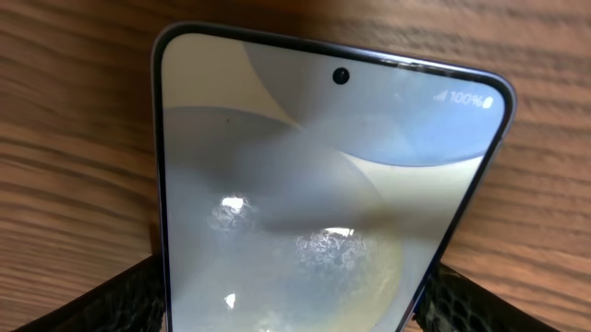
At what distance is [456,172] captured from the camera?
0.072 m

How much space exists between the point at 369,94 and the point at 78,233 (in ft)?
0.312

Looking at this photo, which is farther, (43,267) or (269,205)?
(43,267)

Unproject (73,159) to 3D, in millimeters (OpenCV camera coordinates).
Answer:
(-60, -2, 80)

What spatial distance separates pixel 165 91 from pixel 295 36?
1.22 inches

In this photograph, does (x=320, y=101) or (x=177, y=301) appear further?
(x=177, y=301)

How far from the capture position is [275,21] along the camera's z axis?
0.210ft

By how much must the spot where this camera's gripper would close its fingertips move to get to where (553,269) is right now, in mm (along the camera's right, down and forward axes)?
(84, 0, 1)

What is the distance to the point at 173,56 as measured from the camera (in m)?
0.063

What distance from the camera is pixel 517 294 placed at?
101 millimetres

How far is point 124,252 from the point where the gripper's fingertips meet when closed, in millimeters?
55

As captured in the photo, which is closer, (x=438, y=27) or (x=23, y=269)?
(x=438, y=27)

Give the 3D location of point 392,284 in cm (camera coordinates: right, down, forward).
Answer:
(2.8, 3.5, 8.8)

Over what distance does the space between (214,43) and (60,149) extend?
0.173 feet

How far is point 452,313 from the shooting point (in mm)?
77

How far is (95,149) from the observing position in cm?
7.8

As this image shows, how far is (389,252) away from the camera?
0.082 metres

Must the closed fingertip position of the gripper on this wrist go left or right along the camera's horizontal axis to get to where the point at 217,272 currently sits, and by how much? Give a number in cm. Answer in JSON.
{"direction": "left", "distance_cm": 2.2}

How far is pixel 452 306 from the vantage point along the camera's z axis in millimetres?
77

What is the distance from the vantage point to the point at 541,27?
64 millimetres

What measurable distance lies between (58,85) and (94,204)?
0.034 meters

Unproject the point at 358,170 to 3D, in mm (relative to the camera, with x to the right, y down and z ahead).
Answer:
(15, 1, 72)

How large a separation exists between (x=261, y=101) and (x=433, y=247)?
0.199 feet

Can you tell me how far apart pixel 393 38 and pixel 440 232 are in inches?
2.02
